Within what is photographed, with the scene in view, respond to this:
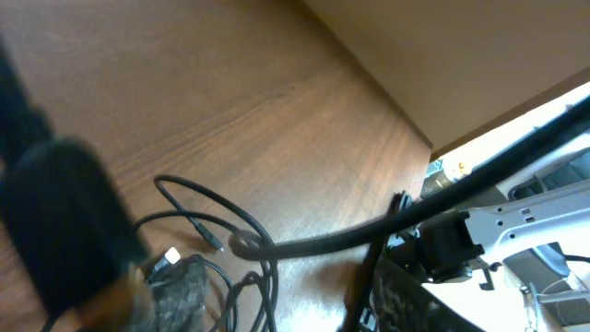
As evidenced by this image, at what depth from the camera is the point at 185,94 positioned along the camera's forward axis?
45.5 cm

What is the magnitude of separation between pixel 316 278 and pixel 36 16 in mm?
504

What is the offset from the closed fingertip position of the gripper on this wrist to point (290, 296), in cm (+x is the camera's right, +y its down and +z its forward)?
(-0.5, 13.5, 29.3)

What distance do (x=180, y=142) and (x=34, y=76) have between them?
17.3cm

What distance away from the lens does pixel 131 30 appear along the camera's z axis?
45.6 cm

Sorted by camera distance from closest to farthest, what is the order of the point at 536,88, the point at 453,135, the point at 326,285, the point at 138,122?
the point at 138,122 < the point at 326,285 < the point at 536,88 < the point at 453,135

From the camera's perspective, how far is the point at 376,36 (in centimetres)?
86.4

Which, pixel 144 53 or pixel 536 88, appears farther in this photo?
pixel 536 88

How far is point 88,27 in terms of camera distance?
0.414 metres

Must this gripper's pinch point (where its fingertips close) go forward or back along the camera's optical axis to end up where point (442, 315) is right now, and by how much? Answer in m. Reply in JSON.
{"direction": "back", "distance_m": 0.035}

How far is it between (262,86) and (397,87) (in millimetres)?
510

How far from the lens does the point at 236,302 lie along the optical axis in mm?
344

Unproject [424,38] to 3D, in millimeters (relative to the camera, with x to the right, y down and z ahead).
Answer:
(350, -348, 808)

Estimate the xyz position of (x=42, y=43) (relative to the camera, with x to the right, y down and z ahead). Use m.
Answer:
(-0.311, -0.151, 0.365)

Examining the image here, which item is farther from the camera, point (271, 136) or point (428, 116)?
point (428, 116)

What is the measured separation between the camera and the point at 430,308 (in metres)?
0.063

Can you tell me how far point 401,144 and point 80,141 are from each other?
705 millimetres

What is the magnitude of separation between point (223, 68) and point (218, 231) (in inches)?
12.00

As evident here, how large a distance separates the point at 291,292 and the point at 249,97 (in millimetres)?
333

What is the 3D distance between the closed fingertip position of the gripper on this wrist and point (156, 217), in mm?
292

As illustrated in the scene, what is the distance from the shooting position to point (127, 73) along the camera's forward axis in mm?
414

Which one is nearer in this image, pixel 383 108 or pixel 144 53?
pixel 144 53

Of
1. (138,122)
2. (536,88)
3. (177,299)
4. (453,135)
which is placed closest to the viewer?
(177,299)

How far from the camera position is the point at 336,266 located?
1.506 ft

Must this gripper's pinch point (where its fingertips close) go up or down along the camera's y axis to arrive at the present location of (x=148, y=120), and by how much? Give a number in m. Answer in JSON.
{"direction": "up", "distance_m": 0.095}

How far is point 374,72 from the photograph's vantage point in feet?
3.013

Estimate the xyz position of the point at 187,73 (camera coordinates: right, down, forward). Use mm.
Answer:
(-173, -150, 479)
